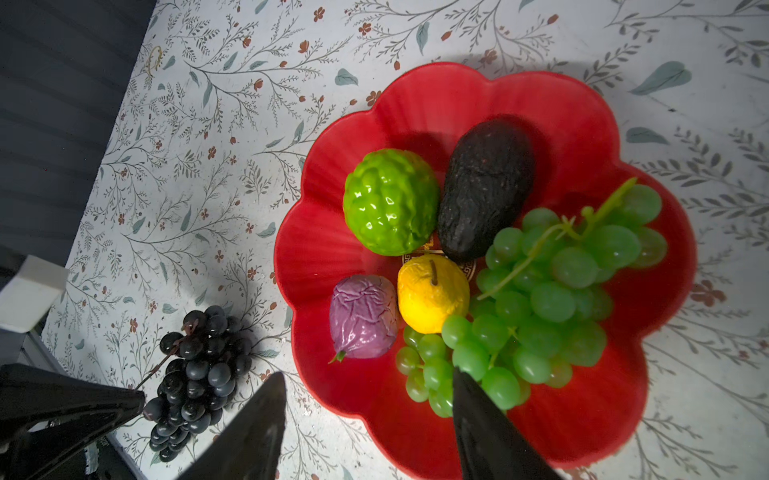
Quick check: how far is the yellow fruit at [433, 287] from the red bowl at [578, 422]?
Around 0.097 metres.
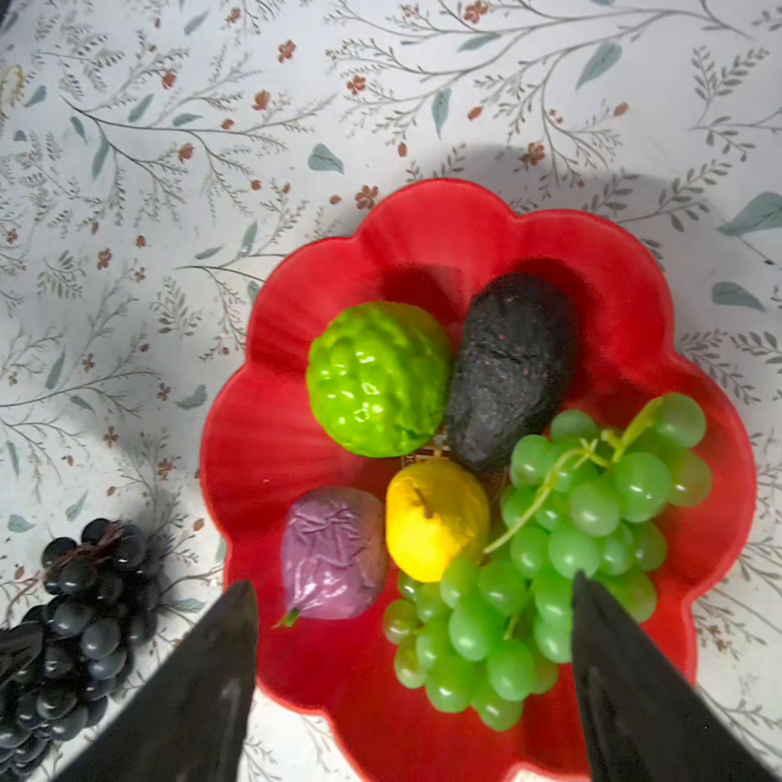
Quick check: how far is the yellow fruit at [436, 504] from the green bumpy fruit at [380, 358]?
Around 0.064 metres.
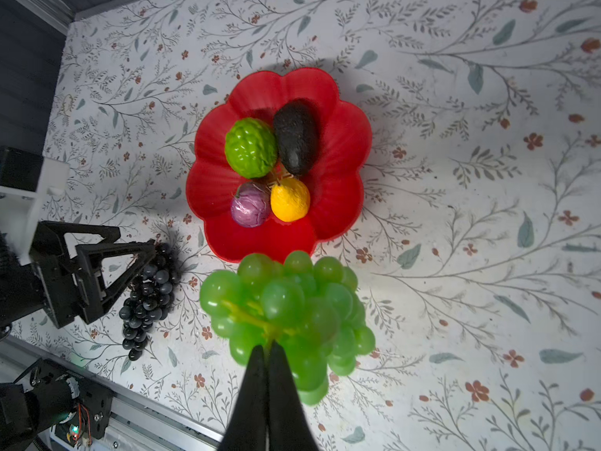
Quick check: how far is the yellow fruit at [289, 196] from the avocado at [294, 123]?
Around 0.086 metres.
